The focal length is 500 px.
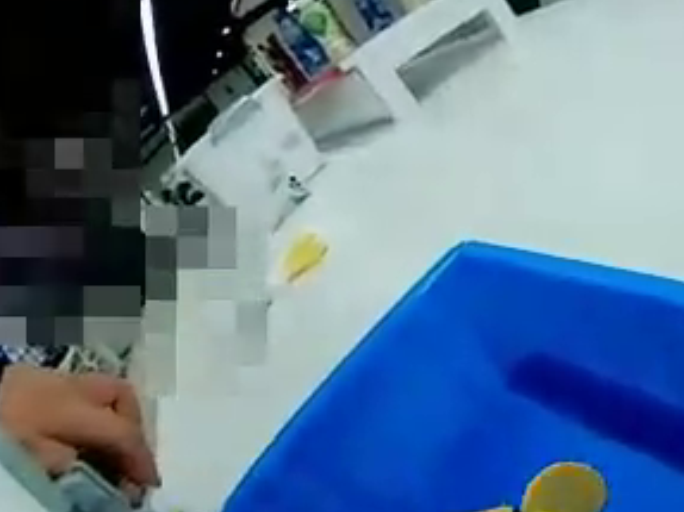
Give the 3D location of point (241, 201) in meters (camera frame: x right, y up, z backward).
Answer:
(-0.221, 0.115, -1.071)

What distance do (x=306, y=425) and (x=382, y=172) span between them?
567mm

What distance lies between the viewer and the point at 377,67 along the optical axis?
958 mm

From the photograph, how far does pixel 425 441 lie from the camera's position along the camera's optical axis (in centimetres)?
22.2

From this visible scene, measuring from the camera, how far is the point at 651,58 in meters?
0.422

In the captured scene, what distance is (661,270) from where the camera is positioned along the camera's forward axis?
214mm

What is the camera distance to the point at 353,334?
1.319ft

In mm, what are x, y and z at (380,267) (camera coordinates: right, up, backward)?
(36, -11, -467)

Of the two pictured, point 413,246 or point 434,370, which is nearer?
point 434,370

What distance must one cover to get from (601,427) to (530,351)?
53mm

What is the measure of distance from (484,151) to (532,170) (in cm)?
12.2

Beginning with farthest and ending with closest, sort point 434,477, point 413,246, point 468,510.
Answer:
1. point 413,246
2. point 434,477
3. point 468,510

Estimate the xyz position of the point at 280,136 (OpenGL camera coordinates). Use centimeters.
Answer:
(-14.4, 25.0, -106.5)

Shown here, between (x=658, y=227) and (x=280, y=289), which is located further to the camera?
(x=280, y=289)

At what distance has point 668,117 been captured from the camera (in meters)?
0.312

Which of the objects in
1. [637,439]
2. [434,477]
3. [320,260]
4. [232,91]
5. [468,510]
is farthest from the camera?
[232,91]

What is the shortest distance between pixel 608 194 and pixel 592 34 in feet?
1.560

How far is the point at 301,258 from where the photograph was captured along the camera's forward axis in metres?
0.662

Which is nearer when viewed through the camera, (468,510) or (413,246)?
(468,510)

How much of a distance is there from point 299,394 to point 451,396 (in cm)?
19.6

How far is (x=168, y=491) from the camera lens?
45.1cm

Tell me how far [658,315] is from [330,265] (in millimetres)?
461

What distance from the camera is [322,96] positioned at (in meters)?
1.189
